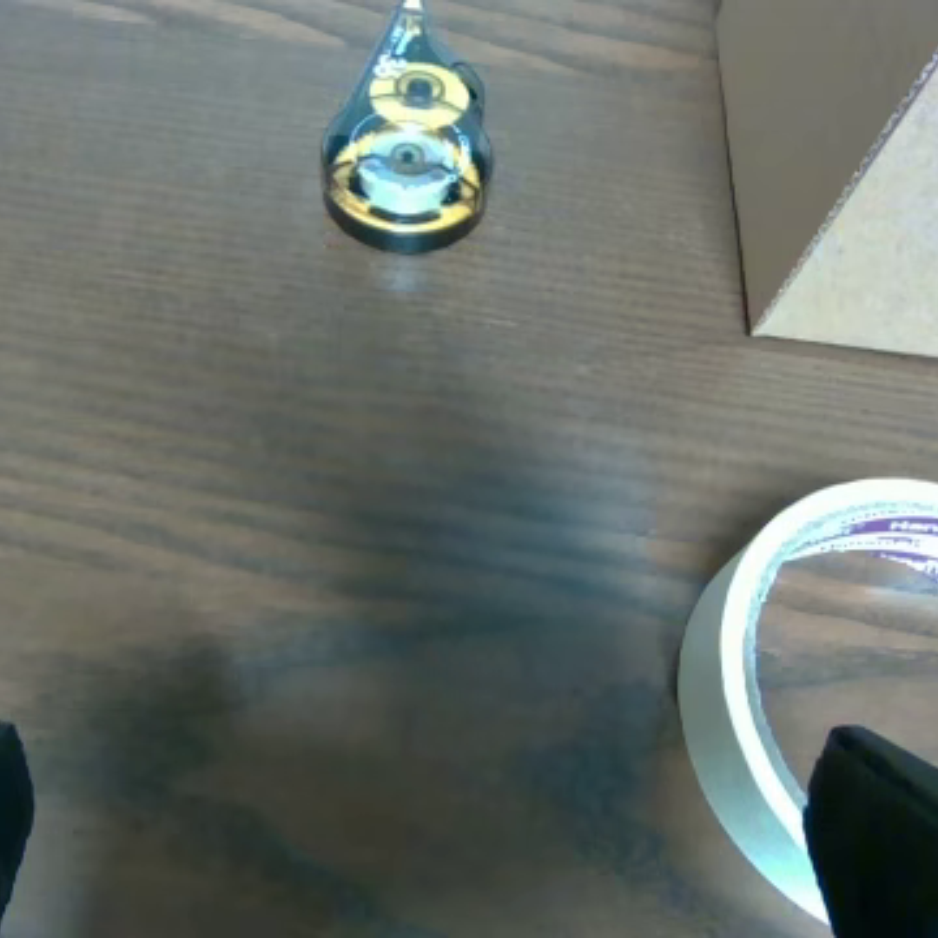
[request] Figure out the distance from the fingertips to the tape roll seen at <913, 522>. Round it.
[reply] Close to 14 cm.
